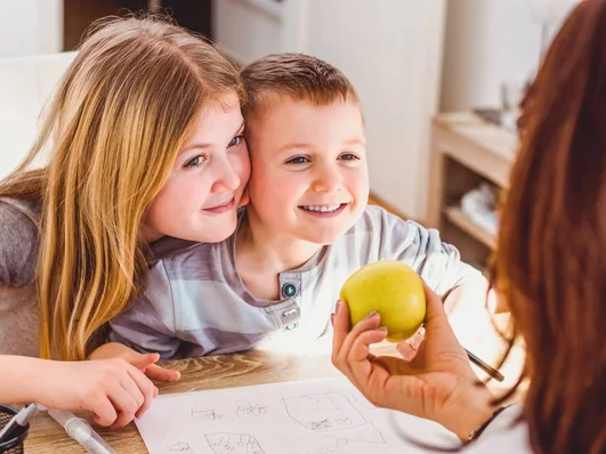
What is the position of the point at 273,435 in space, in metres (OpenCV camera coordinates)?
(-0.03, 0.23, 1.07)

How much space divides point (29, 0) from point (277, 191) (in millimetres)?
2164

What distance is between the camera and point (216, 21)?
5.77 meters

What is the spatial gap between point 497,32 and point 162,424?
9.16 ft

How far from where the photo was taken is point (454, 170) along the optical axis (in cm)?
351

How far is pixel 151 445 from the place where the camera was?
105cm

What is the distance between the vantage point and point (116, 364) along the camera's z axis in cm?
113

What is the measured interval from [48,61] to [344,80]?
57 centimetres

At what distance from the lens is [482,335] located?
4.47 feet

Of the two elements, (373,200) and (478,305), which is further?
(373,200)

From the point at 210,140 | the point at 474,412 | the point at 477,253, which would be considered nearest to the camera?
the point at 474,412

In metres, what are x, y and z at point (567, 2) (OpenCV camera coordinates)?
(0.77, -0.65, 2.82)

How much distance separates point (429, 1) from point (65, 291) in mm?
2530

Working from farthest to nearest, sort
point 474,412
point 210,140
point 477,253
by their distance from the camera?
point 477,253 → point 210,140 → point 474,412

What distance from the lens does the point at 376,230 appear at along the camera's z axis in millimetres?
1500

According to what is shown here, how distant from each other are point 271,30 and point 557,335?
438cm

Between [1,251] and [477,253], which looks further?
[477,253]

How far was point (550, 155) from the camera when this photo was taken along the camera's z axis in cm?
72

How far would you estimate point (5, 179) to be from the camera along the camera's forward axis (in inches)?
56.1

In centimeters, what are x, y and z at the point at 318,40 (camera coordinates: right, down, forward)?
(7, -86, 446)

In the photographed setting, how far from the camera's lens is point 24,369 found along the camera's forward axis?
114 cm

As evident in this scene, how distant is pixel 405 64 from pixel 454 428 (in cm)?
293
